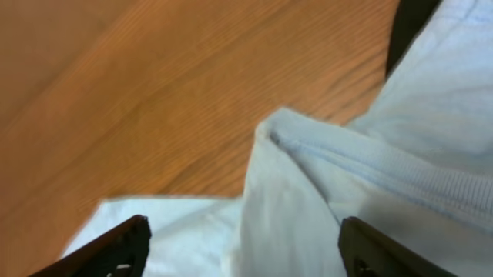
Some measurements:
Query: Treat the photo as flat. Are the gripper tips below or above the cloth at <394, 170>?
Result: In the photo, the gripper tips are below the cloth at <394, 170>.
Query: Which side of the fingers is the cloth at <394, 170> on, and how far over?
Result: Maybe 3.6 inches to the right.
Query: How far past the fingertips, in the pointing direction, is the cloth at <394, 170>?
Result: 2.3 inches ahead.
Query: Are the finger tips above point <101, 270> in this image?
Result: Yes.
